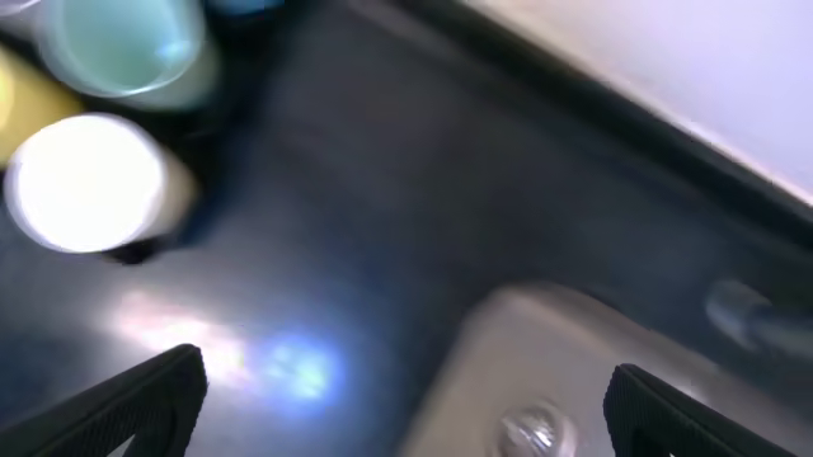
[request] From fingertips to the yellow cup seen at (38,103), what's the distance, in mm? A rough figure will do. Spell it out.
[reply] two hundred sixty millimetres
